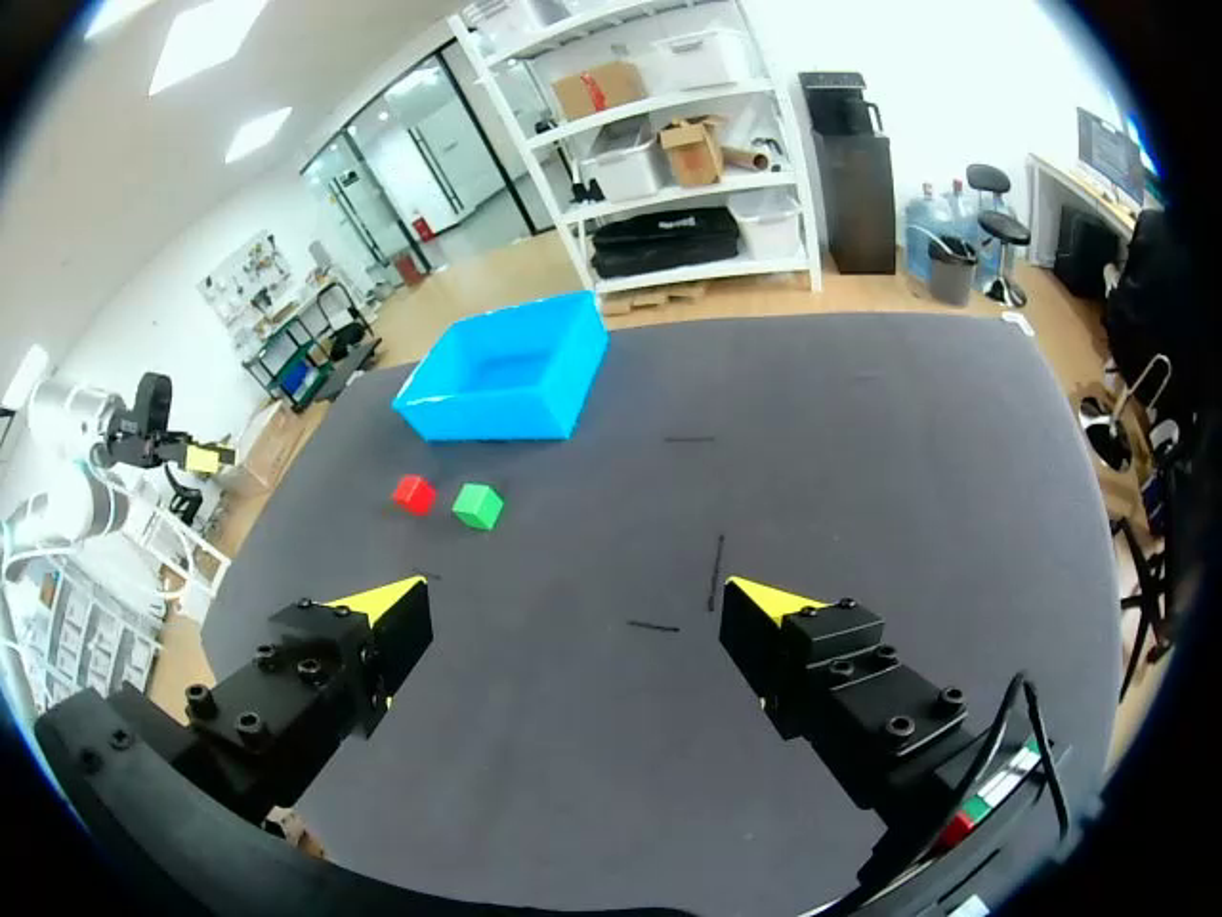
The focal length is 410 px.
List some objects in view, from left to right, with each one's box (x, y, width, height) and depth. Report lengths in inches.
1. blue plastic bin: [391, 290, 216, 151], 20.2 in
2. red cube: [393, 476, 44, 40], 15.9 in
3. green cube: [453, 483, 51, 48], 13.8 in
4. white metal shelf: [561, 168, 235, 57], 49.5 in
5. black bag: [592, 206, 147, 73], 68.5 in
6. white metal shelf: [596, 248, 214, 46], 62.5 in
7. cardboard box: [661, 118, 63, 69], 47.0 in

